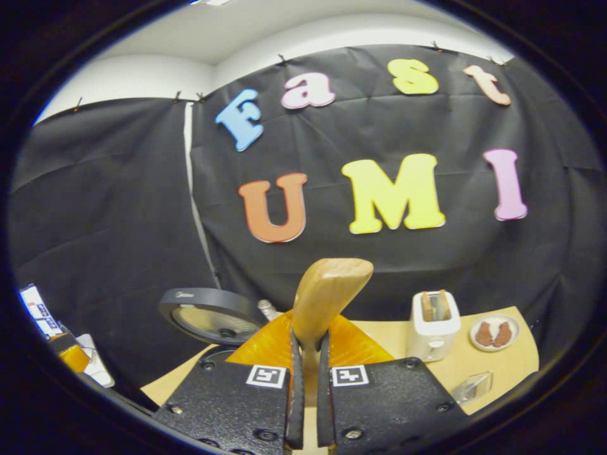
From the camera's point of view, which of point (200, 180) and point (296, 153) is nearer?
point (296, 153)

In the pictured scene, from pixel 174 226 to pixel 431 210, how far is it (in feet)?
3.706

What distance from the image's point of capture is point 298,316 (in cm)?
9.6

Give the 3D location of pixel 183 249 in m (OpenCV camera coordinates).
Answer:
(-0.595, 0.119, 0.875)

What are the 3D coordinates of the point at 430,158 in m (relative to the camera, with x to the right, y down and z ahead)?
(0.481, -0.302, 0.623)

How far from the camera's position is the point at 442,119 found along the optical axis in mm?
558

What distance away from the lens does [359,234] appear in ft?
2.514

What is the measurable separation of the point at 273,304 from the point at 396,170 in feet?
2.829

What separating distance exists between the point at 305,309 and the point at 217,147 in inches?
41.58

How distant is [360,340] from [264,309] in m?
0.549

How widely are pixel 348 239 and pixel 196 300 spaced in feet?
2.019

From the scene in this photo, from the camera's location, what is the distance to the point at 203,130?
0.908m

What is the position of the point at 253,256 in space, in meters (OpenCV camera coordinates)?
(-0.231, 0.153, 0.909)

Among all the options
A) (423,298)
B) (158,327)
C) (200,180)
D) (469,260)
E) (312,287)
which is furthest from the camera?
(200,180)

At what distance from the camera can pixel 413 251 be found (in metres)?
0.692

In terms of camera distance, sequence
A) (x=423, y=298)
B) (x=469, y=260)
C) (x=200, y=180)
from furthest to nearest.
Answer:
(x=200, y=180) > (x=469, y=260) > (x=423, y=298)

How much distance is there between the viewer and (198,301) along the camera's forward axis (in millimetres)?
273

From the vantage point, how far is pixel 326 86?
679 mm

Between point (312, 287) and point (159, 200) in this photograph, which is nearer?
point (312, 287)

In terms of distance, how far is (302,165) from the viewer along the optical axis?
0.788 metres

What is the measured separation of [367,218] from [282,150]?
0.475 meters

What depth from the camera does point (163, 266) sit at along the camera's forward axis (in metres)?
0.778

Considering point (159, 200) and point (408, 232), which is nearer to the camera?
point (408, 232)
